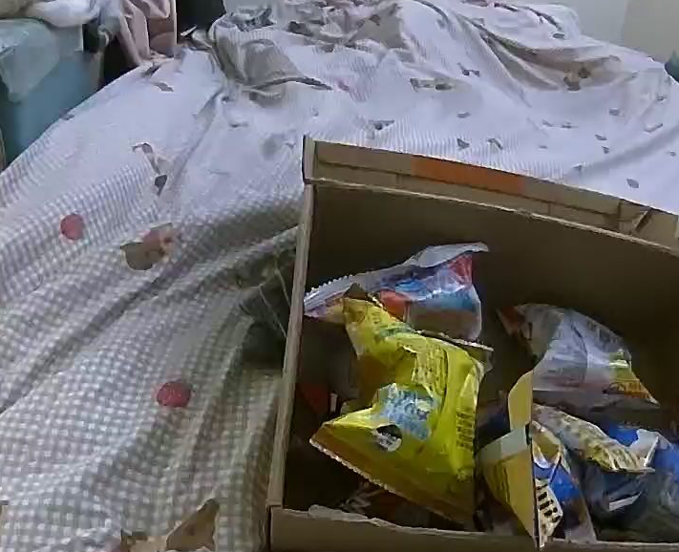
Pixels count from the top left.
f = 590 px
the surface at (295, 71) depth from viewpoint: 954 millimetres
the surface at (76, 539) distance from viewpoint: 258 millimetres
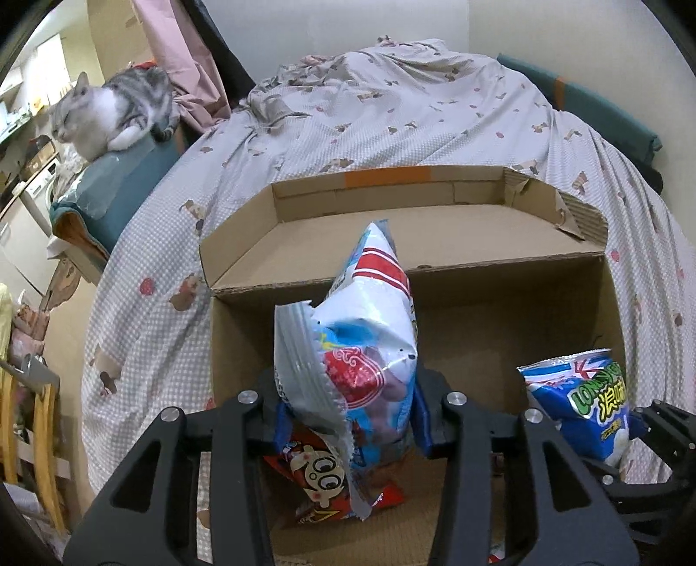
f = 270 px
the surface at (537, 418) depth from viewpoint: 59 millimetres
the surface at (232, 257) distance from viewpoint: 178 millimetres
